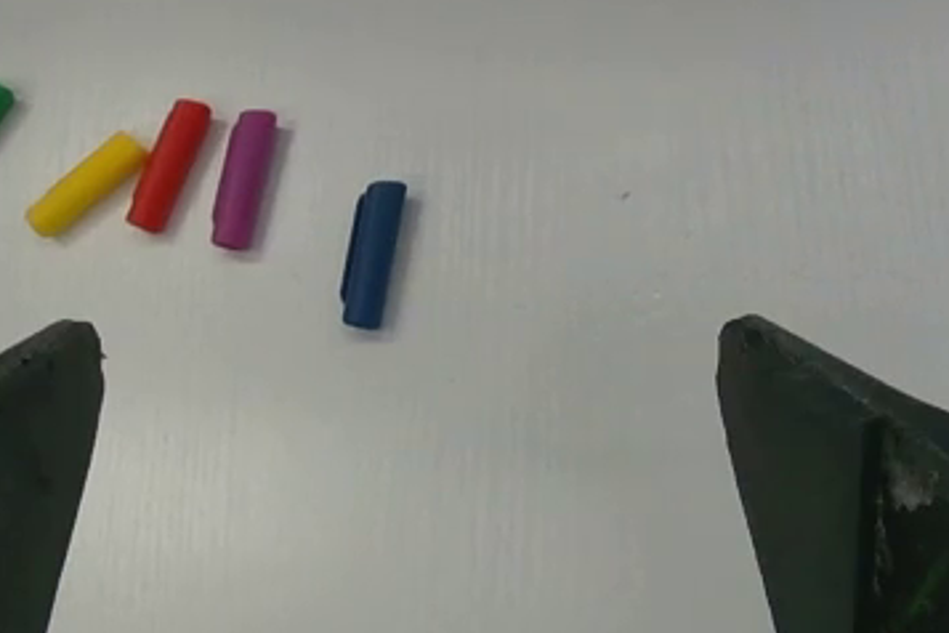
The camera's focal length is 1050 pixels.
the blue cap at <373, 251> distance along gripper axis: 0.097 meters.
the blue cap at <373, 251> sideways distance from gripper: 0.010 meters left.
